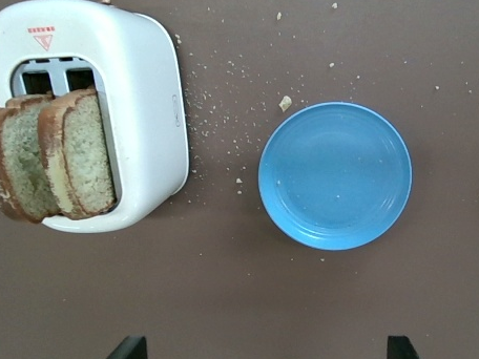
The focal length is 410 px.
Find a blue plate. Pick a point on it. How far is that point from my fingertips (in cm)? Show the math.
Where the fingertips would meet: at (269, 345), depth: about 16.4 cm
Blue plate: at (336, 168), depth: about 54.2 cm
Forward = object depth - fingertip depth = 54.2 - 16.4 = 37.8 cm
Right of the fingertips: about 6.6 cm
Down from the fingertips: about -9.3 cm
Total distance = sqrt(forward^2 + right^2 + down^2) = sqrt(37.8^2 + 6.6^2 + (-9.3)^2) = 39.5 cm
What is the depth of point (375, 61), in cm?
50.7
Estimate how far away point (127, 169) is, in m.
0.39
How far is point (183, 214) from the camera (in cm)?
57.4
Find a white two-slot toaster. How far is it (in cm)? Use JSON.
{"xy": [61, 45], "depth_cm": 35.8}
